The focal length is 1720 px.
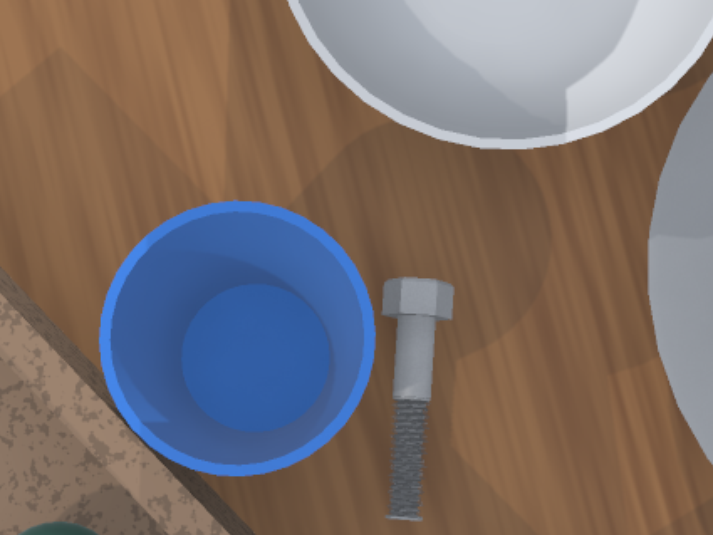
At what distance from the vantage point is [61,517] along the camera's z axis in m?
0.53

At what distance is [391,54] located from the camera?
1.760 feet

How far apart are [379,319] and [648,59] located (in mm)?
115

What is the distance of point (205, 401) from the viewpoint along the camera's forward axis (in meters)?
0.53

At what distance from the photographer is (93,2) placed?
0.55 metres

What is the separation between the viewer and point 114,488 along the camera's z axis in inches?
20.85

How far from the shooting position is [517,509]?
53.1cm

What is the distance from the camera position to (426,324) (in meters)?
0.52

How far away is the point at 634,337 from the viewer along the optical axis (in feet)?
1.76

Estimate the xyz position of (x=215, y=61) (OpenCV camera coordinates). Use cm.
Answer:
(-4.5, -6.6, 55.0)

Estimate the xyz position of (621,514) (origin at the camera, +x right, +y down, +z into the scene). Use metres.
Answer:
(0.082, 0.076, 0.530)

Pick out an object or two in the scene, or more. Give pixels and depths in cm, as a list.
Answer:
- cup (237, 337): 53.4 cm
- bolt (413, 379): 52.1 cm
